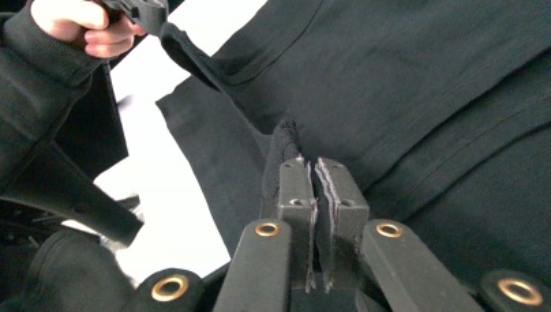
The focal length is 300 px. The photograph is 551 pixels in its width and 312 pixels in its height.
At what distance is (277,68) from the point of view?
0.849ft

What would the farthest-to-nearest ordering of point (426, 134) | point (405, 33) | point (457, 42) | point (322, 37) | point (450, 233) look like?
point (322, 37), point (405, 33), point (457, 42), point (426, 134), point (450, 233)

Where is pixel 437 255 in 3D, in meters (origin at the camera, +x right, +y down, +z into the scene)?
(0.072, 0.045, 0.130)

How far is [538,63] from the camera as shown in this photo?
149 millimetres

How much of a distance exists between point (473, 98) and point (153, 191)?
0.253 m

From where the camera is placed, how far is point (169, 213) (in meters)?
0.243

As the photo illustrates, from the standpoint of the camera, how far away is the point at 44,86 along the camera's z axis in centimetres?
31.4

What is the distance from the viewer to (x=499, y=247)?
0.120m

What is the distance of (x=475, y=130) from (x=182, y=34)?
0.652ft

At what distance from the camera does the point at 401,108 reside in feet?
0.575

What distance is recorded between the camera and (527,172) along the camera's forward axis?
127 millimetres

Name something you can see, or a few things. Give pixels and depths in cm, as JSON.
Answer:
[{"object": "pinched fabric", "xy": [281, 150], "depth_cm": 15.5}]

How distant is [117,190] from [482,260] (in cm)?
160.8

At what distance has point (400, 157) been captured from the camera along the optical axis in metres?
0.160

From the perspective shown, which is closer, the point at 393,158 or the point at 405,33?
the point at 393,158

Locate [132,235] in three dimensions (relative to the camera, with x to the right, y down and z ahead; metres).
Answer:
(-0.249, 0.139, 0.519)

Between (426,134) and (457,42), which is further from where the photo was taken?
(457,42)

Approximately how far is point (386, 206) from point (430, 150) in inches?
1.47
